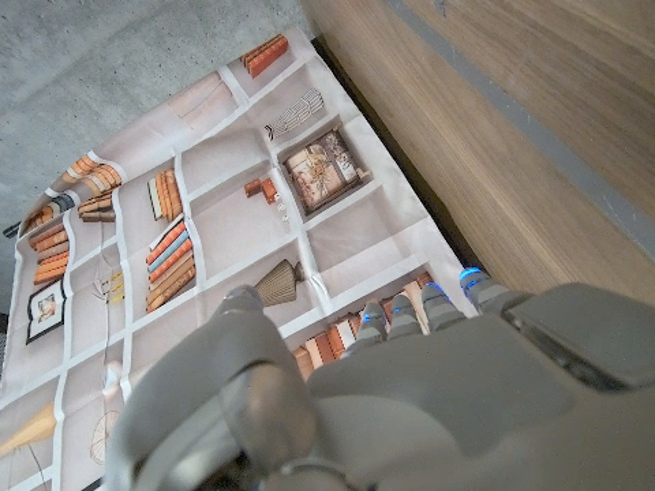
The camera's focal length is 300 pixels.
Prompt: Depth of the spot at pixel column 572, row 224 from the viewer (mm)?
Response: Roughly 231 mm.

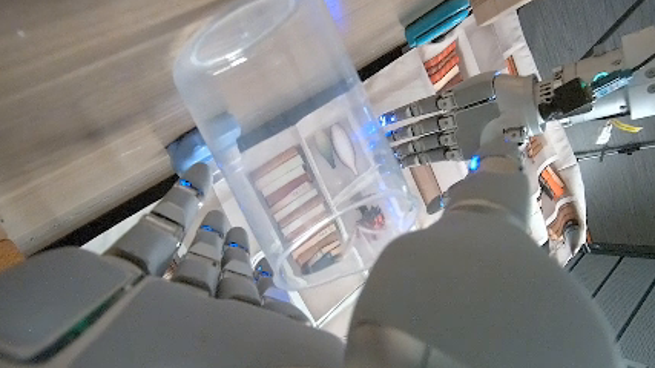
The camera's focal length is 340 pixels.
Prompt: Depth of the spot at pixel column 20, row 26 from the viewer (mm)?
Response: Roughly 70 mm.

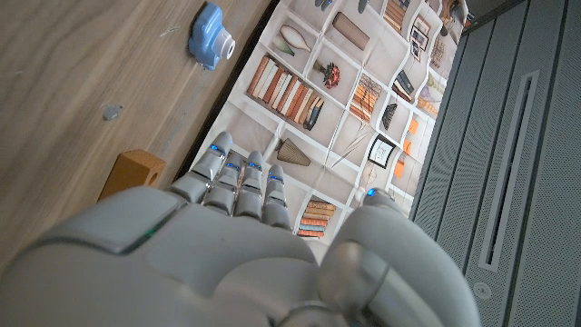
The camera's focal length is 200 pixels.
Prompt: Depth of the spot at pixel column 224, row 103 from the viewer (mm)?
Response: Roughly 668 mm.

